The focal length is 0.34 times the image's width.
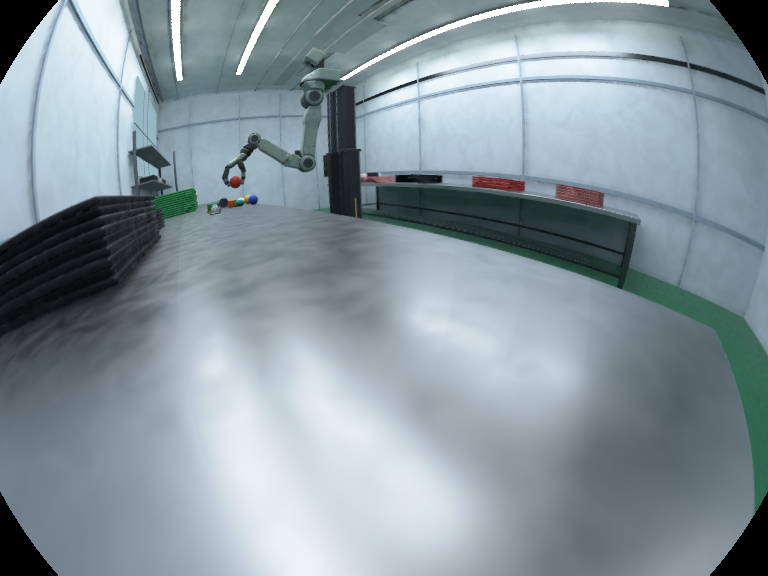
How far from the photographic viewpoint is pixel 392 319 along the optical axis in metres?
0.196

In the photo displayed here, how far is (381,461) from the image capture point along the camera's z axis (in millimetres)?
91

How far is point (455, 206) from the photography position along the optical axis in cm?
535.3

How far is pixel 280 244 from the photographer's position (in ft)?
1.407

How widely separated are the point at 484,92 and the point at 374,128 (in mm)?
3631

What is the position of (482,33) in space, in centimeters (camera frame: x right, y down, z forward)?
(194.1, -501.5, 314.4)

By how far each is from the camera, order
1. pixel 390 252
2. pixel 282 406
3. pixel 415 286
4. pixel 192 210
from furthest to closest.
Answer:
1. pixel 192 210
2. pixel 390 252
3. pixel 415 286
4. pixel 282 406

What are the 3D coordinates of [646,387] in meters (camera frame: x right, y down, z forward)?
(0.168, 0.064, 0.098)

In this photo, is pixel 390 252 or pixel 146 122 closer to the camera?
pixel 390 252

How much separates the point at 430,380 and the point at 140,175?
5.674m

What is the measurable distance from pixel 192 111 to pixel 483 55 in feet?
24.562

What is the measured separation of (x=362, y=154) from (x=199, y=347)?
8.337 meters

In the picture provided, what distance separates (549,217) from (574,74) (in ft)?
8.636

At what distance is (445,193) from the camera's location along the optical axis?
5.455m

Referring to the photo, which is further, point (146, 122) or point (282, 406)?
point (146, 122)

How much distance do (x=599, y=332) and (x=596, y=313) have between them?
0.121ft

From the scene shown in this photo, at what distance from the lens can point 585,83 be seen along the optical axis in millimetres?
2331

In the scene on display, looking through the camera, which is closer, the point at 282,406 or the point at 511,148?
the point at 282,406

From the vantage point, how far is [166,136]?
4.587 m

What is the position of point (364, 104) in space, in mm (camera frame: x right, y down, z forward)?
(-587, -5525, 6537)

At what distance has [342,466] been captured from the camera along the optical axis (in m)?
0.089

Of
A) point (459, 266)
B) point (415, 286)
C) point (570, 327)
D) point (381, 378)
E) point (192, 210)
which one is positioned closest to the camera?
point (381, 378)

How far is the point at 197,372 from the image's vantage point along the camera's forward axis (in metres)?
0.134
